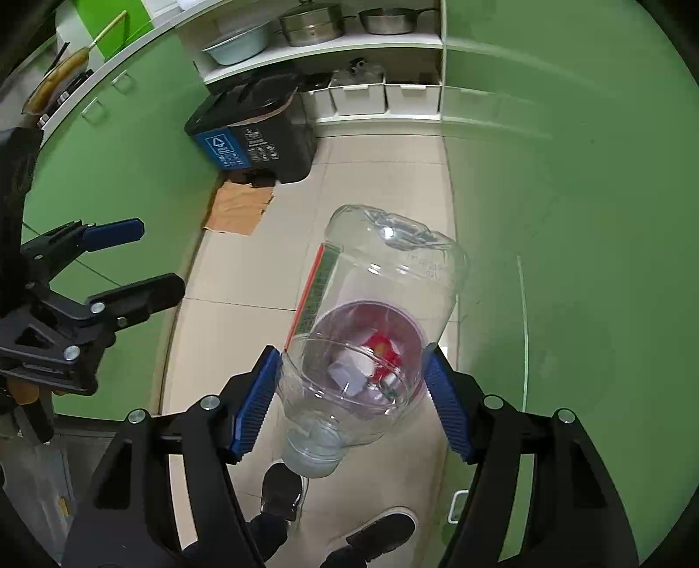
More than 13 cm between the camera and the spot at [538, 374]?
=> yes
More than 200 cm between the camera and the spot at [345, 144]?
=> no
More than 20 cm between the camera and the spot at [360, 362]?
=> no
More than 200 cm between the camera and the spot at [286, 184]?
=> no
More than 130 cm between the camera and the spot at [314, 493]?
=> no
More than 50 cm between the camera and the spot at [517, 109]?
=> no
